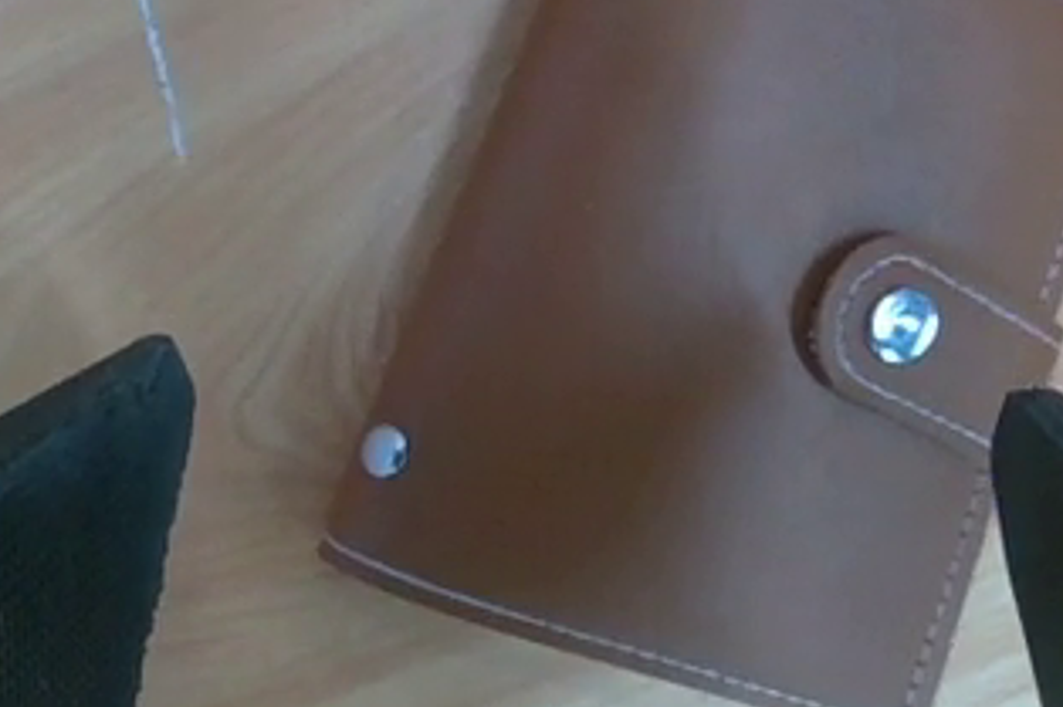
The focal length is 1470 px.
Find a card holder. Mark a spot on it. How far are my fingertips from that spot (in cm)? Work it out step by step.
Where the fingertips would meet: pixel (591, 407), depth: about 14.9 cm
Card holder: pixel (746, 275), depth: about 18.4 cm
Ahead = object depth - fingertip depth = 18.4 - 14.9 = 3.5 cm
Right of the fingertips: about 1.9 cm
Down from the fingertips: about -1.2 cm
Straight-line distance = sqrt(ahead^2 + right^2 + down^2) = sqrt(3.5^2 + 1.9^2 + (-1.2)^2) = 4.2 cm
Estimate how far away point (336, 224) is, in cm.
18.5
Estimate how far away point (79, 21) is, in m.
0.174
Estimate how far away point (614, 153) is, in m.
0.180
